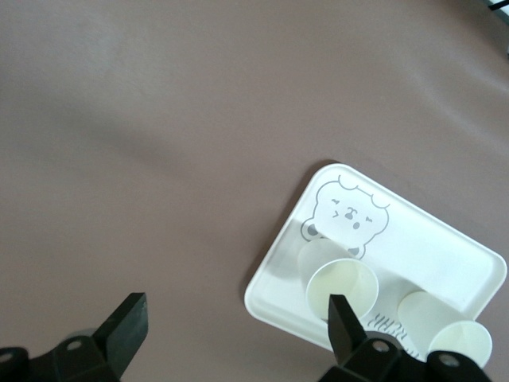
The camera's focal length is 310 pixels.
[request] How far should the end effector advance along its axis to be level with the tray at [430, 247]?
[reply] Approx. 23.8 centimeters
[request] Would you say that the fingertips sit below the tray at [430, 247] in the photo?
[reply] Yes
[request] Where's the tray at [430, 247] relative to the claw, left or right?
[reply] Right
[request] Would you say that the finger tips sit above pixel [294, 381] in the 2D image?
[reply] Yes
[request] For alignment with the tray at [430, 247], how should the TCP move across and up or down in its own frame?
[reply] Right by 23.9 centimeters, then down by 2.8 centimeters
